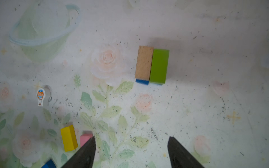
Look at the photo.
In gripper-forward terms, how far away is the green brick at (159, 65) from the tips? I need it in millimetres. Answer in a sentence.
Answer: Looking down the gripper's axis, the fingertips are behind the green brick at (159, 65) by 117 millimetres.
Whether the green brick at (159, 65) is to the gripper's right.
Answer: yep
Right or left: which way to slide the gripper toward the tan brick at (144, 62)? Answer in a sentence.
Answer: To reach the tan brick at (144, 62), the hand has to go right.
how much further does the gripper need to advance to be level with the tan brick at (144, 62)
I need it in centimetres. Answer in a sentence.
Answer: The tan brick at (144, 62) lies ahead of the gripper tips, along the gripper axis, by 12.4 centimetres.
